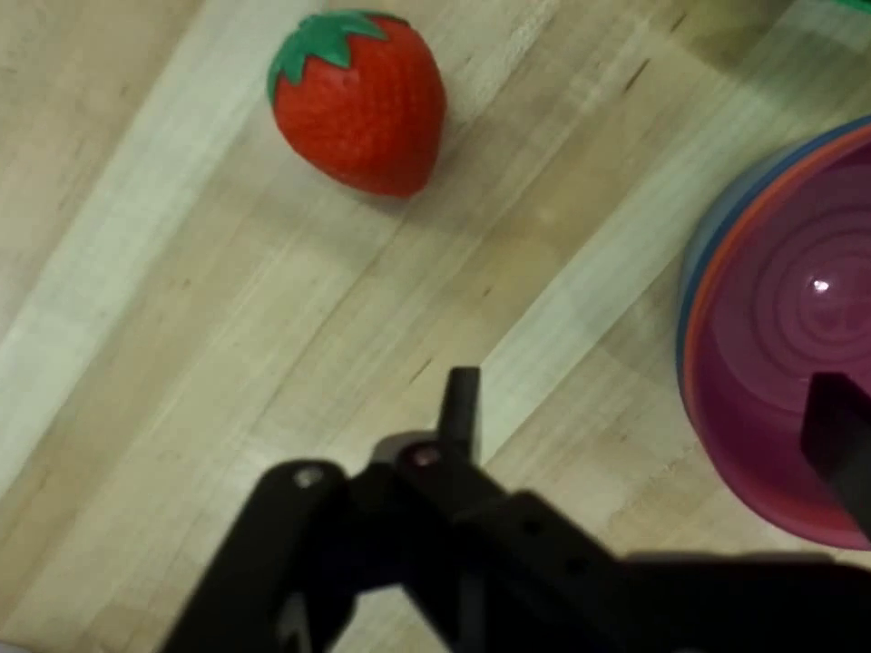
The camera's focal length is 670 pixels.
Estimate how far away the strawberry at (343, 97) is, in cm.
16.7
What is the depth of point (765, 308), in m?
0.219
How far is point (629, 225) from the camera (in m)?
0.219
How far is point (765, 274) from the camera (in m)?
0.214
